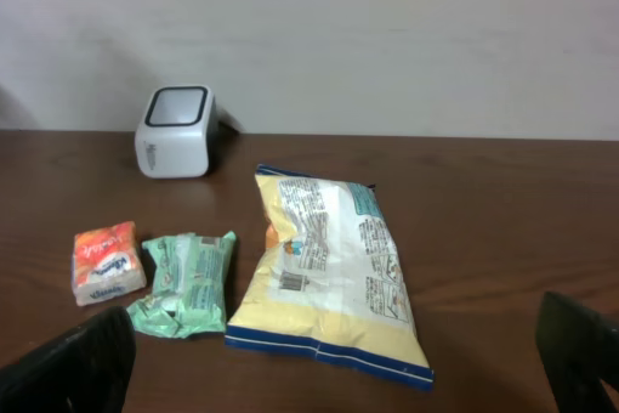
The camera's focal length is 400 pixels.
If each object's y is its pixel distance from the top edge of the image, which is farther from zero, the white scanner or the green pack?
The green pack.

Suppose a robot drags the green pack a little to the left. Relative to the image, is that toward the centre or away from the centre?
Away from the centre.

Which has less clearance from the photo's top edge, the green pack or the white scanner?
The white scanner.

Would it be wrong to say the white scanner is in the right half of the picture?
Yes.

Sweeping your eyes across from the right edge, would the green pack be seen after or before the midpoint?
After.

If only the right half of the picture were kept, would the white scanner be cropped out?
Yes.

